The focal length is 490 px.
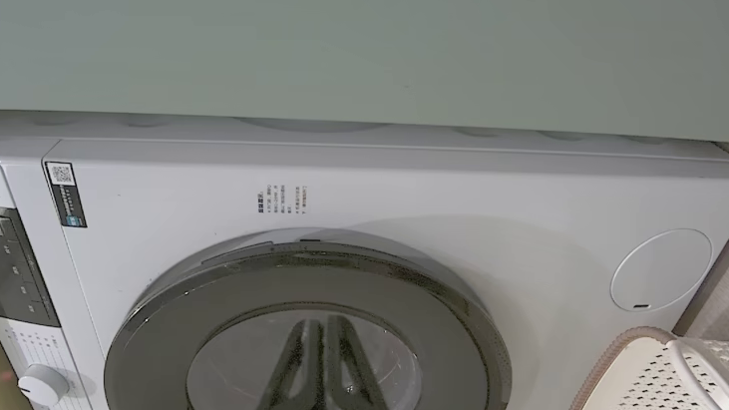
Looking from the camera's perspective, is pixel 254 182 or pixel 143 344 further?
pixel 143 344

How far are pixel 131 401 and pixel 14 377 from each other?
203 mm

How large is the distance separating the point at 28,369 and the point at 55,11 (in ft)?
1.45

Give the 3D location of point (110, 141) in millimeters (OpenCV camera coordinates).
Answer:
(-239, -60, 444)

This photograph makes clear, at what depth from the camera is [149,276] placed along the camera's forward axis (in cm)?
48.3

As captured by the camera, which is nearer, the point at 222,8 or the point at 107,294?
the point at 222,8

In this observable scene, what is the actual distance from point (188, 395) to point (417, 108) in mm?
432

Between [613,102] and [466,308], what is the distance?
0.23m

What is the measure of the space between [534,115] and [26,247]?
515 mm

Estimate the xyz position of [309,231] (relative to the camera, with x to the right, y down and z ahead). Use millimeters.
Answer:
(-53, 28, 471)

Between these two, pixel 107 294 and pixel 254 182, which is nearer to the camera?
pixel 254 182

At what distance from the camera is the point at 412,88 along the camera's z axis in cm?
42.8

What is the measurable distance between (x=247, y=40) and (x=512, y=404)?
0.55m

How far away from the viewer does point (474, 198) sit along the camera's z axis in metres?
0.48

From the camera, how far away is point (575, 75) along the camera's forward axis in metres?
0.44

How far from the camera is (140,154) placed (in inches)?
16.90

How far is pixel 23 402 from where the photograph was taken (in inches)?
23.82

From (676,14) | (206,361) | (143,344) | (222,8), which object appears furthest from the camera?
(206,361)

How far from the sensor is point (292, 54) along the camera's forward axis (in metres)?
0.40

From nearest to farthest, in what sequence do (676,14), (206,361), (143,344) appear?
(676,14), (143,344), (206,361)

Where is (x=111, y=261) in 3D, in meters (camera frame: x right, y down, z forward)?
(-0.261, 0.059, 0.478)

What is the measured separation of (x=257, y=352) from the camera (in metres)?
0.56

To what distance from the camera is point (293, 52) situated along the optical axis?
0.40 meters
